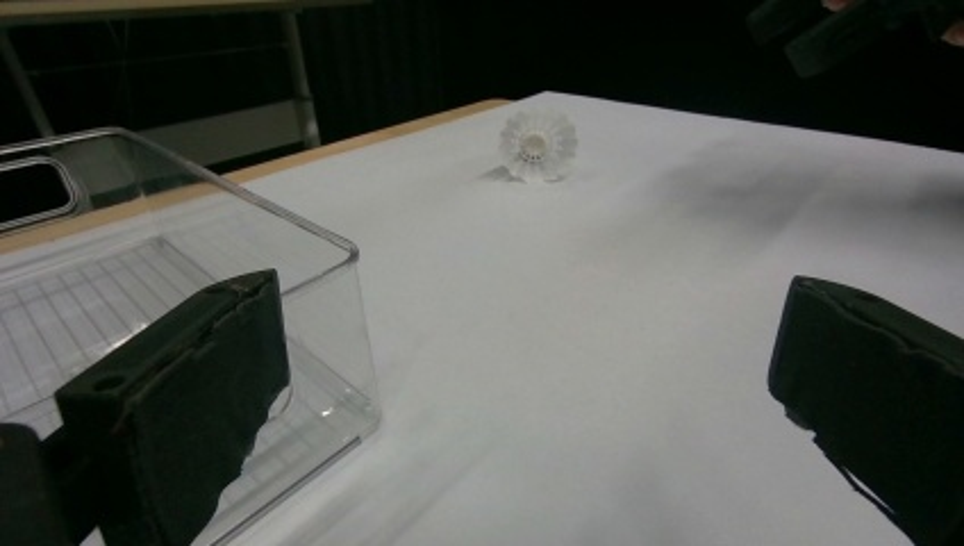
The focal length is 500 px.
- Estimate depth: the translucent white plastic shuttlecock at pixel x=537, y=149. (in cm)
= 41.8
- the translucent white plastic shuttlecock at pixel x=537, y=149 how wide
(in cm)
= 6.2
